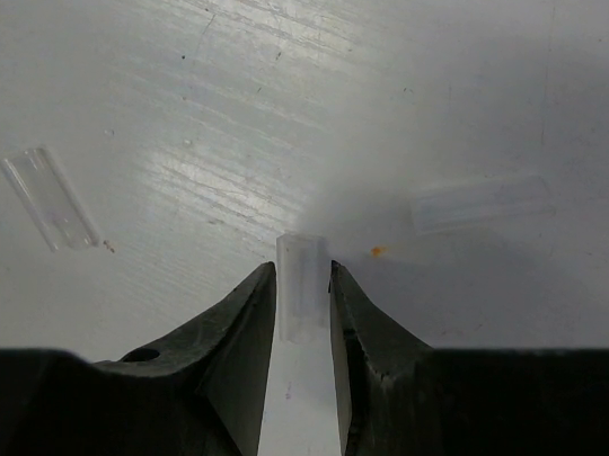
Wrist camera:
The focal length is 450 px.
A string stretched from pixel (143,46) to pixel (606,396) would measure 15.9 centimetres.
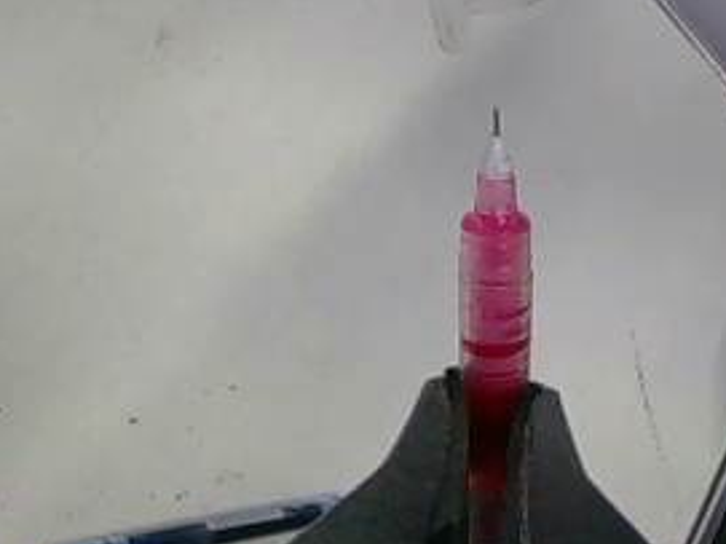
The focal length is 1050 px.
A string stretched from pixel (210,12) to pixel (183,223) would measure 10.4 centimetres.
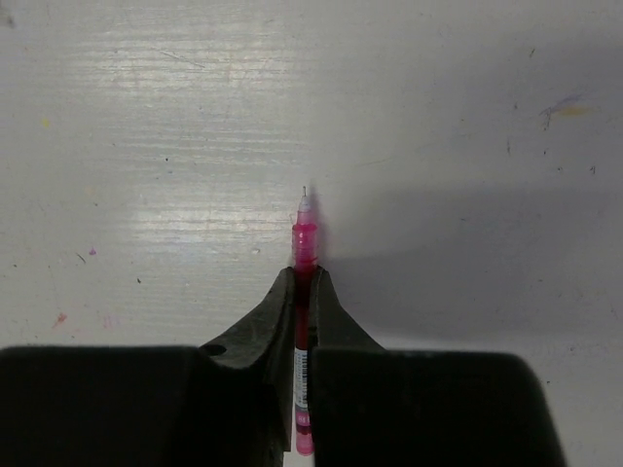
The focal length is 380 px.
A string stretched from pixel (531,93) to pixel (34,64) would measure 17.2 centimetres.
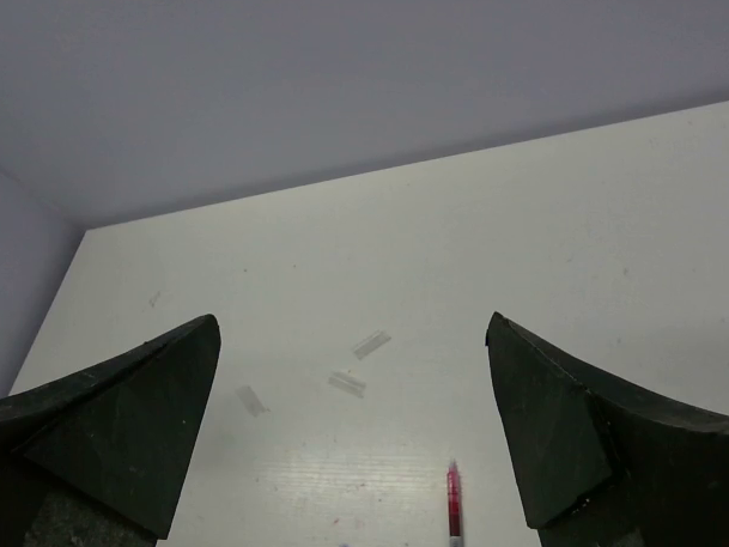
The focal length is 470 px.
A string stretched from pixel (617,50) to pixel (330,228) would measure 39.5 centimetres.
